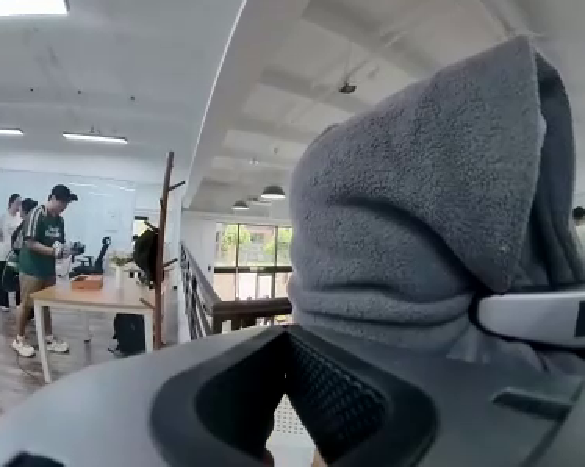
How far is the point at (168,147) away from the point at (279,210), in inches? ~140.5in.
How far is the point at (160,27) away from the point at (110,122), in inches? ~105.5in.
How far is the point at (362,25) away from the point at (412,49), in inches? ~27.8in.
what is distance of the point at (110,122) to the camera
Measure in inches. ~138.5in.
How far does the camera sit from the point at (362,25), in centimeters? ~190.4cm.
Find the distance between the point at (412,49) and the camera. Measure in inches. ~83.6in.
